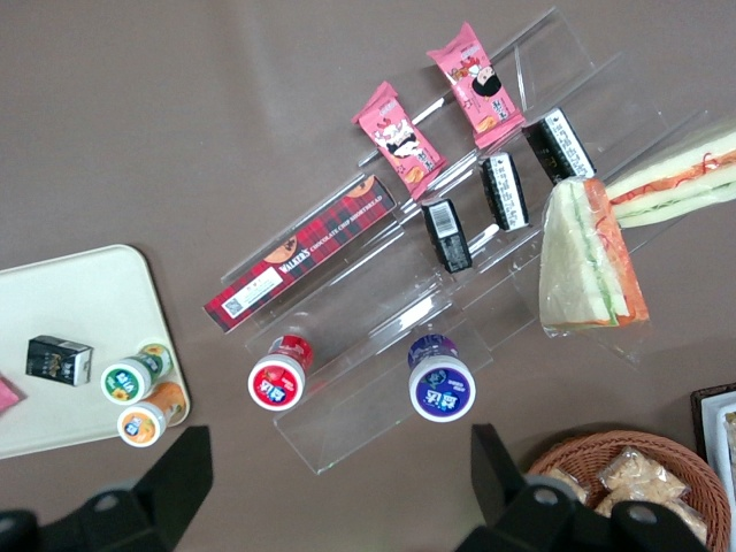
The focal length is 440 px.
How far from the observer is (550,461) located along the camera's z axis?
1.893 feet

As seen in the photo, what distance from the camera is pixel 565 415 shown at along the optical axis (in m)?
0.619

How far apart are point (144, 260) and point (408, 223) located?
0.356m

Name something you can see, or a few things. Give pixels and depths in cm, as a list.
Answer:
- sandwich (677, 177): 36.3 cm

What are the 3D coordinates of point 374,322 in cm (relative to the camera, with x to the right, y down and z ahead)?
(0.2, 6.2, 59.7)

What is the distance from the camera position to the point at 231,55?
0.543 m

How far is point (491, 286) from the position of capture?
0.588 m

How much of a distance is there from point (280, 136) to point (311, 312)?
0.231 m

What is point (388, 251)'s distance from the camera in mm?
576

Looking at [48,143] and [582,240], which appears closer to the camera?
[582,240]

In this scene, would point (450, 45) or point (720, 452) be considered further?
point (720, 452)

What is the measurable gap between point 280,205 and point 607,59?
44.1 centimetres

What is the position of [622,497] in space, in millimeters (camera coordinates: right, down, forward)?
(328, 290, 575)

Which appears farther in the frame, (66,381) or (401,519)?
(401,519)

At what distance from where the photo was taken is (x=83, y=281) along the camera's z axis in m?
0.600

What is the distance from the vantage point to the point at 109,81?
1.816 feet

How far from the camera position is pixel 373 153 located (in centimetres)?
55.3

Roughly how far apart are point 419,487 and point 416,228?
37.9 centimetres
